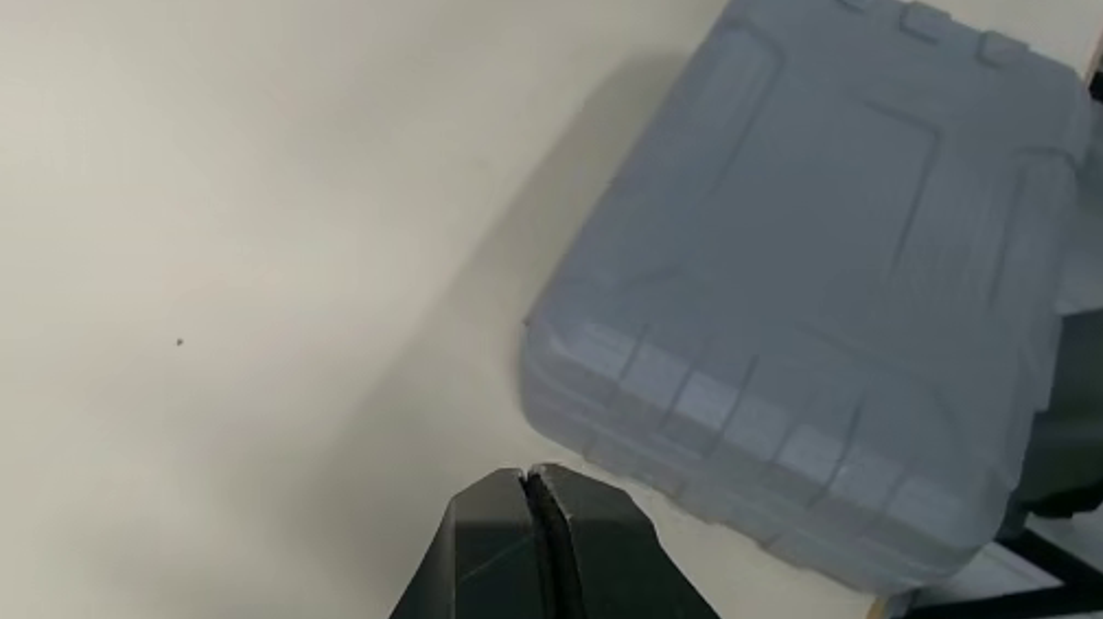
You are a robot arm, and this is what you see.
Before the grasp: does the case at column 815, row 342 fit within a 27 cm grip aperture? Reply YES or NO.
YES.
